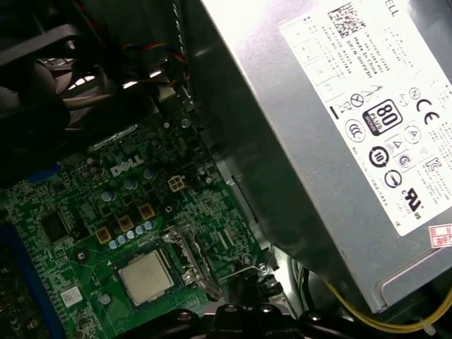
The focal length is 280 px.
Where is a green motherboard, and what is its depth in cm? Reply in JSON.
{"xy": [135, 225], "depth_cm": 21.7}
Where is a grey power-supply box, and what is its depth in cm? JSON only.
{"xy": [323, 97], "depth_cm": 9.0}
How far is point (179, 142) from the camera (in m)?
0.23
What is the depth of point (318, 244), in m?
0.10
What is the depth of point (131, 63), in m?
0.17
